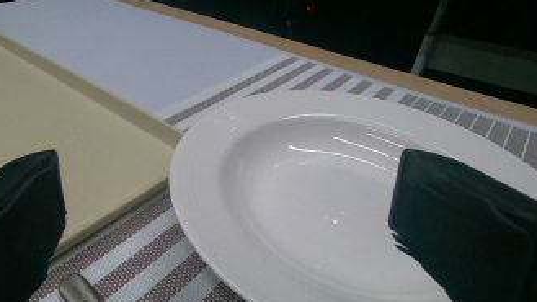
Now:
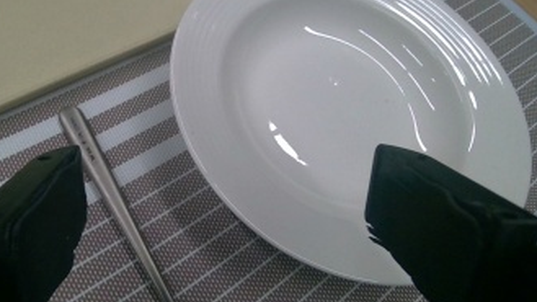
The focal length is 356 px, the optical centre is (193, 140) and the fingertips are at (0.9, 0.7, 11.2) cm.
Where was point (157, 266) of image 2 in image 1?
out of view
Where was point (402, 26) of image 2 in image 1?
[377, 129]
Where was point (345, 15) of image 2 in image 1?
[324, 131]
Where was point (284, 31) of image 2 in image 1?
[272, 155]
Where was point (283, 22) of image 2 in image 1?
[268, 147]
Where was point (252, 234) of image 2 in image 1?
out of view
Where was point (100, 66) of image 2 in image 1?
[97, 226]
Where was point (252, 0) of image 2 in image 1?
[234, 134]
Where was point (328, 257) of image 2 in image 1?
out of view
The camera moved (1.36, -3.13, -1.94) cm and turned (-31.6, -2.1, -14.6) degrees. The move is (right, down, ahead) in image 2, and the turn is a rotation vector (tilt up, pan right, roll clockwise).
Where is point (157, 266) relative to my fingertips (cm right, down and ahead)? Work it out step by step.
Match in image 1: out of view, so can't triangulate
Depth ≈ 17.7 cm
Right of the camera = (x - centre x) · depth / focal length = (157 - 193) · 17.7 / 356 = -1.8 cm
Down from the camera = (y - centre y) · depth / focal length = (266 - 140) · 17.7 / 356 = 6.3 cm
From the fingertips = (right, down, depth) - fingertips = (-1.8, 6.3, 17.7) - (0.9, 0.7, 11.2) = (-2.7, 5.6, 6.5) cm
If I closed now, would that point be between the fingertips? no
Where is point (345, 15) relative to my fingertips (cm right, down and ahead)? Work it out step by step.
Match in image 1: (324, 131)
Lens distortion: small
Without the rotation = (324, 131) rotated by (31.6, 2.1, 14.6) degrees = (387, -45)
Disparity in y = -45 - 15 = -60 px
Pixels from centre = -45 - 140 = -185 px
Depth = (focal length · move down - pixels from centre · move ahead) / disparity = (356 · (-3.13) - (-185) · (-1.94)) / (-60) = (-1114.28 - 358.9) / (-60) = -1473.18 / (-60) = 24.6 cm
Right of the camera = (x - centre x) · depth / focal length = (345 - 193) · 24.6 / 356 = 10.5 cm
Down from the camera = (y - centre y) · depth / focal length = (15 - 140) · 24.6 / 356 = -8.6 cm
From the fingertips = (right, down, depth) - fingertips = (10.5, -8.6, 24.6) - (0.9, 0.7, 11.2) = (9.6, -9.3, 13.4) cm
If I closed now, would that point be between the fingertips? no
